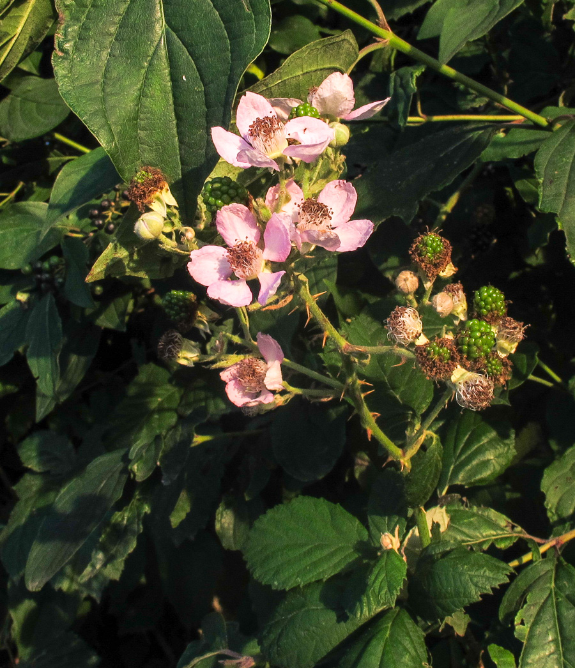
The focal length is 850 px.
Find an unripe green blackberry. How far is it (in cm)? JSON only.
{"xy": [223, 193], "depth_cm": 19.4}
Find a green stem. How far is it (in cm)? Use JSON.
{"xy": [464, 117], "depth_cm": 25.9}
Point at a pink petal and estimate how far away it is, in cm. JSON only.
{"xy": [307, 137], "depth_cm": 19.1}
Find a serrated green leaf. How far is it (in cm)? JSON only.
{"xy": [75, 516], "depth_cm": 25.4}
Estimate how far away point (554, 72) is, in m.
0.284
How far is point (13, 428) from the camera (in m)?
0.353
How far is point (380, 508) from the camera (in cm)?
23.5
